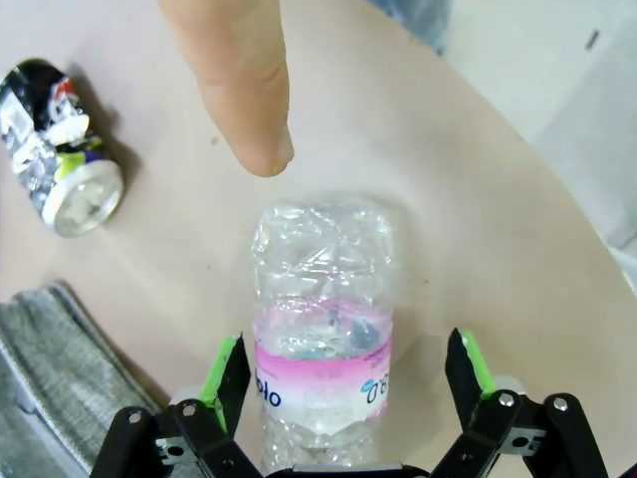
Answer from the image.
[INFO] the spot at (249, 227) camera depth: 16.5 cm
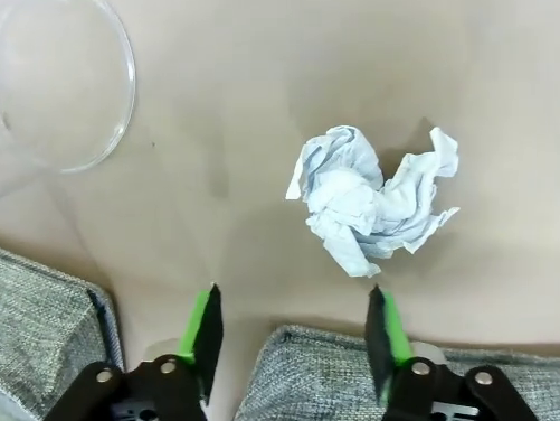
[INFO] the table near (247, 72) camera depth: 14.9 cm
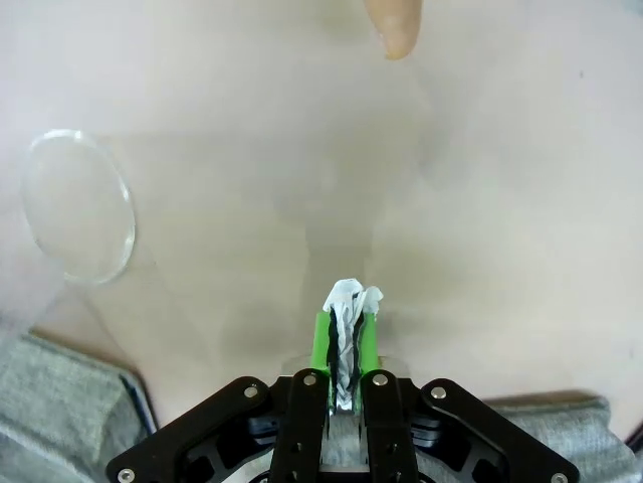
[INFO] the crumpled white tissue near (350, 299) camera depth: 14.7 cm
